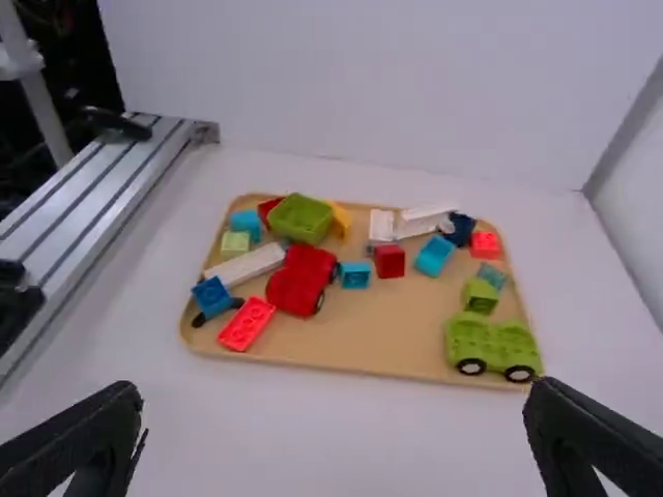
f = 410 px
**Question:** With x counting up from the image's left edge, would assigning the green toy car at (480, 347)'s x to the blue block at (355, 273) by mistake give an x that is too large or too small?
Options: too small | too large
**Answer:** too large

**Question:** In 'from the camera, the green toy car at (480, 347) is on the ___ of the blue block at (355, 273)', which option is incorrect, right or left?
Options: left | right
**Answer:** left

